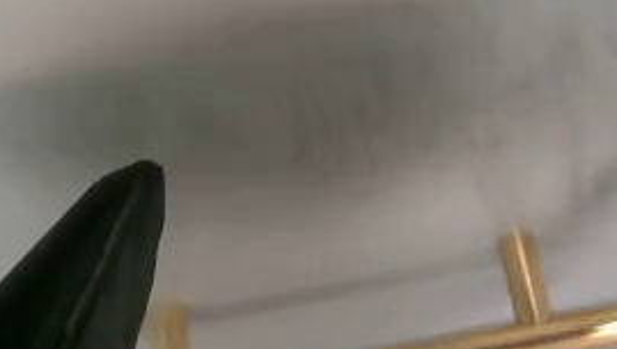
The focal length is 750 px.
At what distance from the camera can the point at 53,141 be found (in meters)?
0.18

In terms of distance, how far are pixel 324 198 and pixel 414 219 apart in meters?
0.04

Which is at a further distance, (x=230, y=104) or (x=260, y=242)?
(x=260, y=242)

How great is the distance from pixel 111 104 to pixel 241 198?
5.4 cm

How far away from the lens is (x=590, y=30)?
17.2 cm

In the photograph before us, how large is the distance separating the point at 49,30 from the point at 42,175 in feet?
0.17

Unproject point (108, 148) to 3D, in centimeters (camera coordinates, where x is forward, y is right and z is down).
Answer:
(18.2, -4.6, -0.6)

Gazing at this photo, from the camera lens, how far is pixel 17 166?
0.601 feet

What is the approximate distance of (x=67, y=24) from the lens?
14.5 cm

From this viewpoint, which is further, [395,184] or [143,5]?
[395,184]

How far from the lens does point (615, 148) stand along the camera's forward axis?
8.75 inches

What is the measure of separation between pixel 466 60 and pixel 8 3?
0.10m

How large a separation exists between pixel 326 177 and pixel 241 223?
0.102 feet

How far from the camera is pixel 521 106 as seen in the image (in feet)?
0.64

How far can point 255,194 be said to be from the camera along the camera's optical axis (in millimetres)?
212

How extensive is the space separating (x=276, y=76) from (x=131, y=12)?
0.04m

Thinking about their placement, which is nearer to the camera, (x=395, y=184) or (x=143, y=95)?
(x=143, y=95)

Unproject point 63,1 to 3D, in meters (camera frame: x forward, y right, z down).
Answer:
(0.140, -0.043, -0.031)

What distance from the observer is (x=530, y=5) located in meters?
0.16

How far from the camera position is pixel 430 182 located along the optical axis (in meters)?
0.22

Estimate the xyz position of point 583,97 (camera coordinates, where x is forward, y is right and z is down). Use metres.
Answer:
(0.197, 0.074, -0.021)
